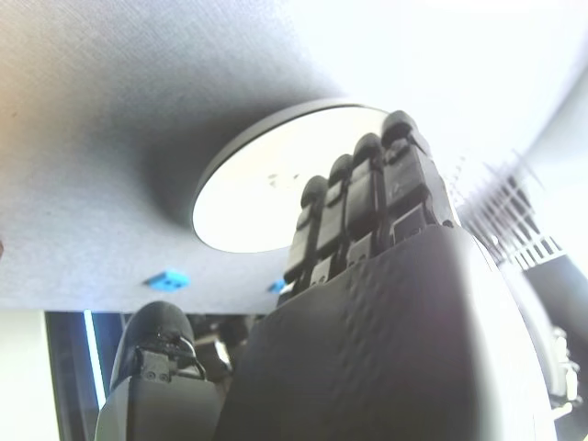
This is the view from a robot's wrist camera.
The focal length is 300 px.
Operator: Nearer to camera: pixel [28, 355], or pixel [144, 160]?
Robot: Pixel [144, 160].
Operator: Depth estimate for pixel [50, 215], please.
Robot: About 19.5cm.
Operator: How far is pixel [46, 351] from me, looking through this camera?
Robot: About 47.6cm.
Operator: i need the depth for pixel [158, 37]
Robot: About 13.5cm.
Operator: what depth is pixel [217, 61] at
Robot: About 15.8cm.
Operator: What's the camera depth reading for pixel [88, 33]?
Robot: About 12.1cm.
Operator: Using depth, how far is pixel [144, 160] from pixel [88, 33]?
Robot: About 8.0cm.
Operator: What distance separates pixel [217, 61] from pixel [46, 351]?
Robot: About 56.9cm.
